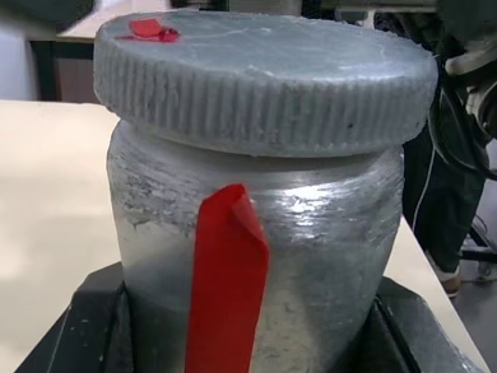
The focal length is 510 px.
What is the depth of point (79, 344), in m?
0.068
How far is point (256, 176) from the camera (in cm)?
6.1
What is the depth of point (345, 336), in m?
0.073
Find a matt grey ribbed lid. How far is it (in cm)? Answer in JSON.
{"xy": [282, 85], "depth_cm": 5.5}
